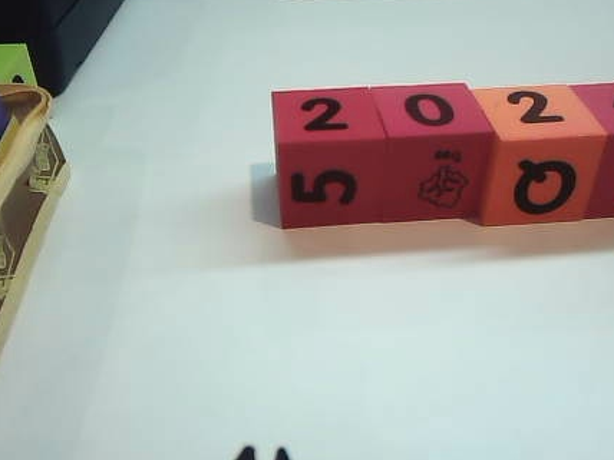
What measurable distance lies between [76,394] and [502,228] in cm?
20.7

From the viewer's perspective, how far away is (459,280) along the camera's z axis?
0.294 m

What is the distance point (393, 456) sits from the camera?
8.94 inches

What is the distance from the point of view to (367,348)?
0.264m

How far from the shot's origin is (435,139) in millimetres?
298

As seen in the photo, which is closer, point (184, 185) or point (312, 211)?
point (312, 211)

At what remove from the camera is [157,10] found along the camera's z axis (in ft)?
1.813

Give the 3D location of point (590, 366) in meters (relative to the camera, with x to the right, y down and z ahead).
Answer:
(0.111, 0.054, 0.255)

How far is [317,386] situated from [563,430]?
0.295 ft

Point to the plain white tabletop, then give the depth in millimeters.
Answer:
(357, 369), 256 millimeters

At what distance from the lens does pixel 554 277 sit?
0.295 m

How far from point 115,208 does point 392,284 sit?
0.149 meters

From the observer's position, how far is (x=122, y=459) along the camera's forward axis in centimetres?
22.9

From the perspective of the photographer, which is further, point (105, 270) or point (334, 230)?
point (334, 230)

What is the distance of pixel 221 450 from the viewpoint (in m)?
0.230

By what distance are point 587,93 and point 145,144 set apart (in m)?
0.246

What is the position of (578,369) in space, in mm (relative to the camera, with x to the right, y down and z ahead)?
(106, 54, 254)

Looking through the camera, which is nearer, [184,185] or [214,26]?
[184,185]
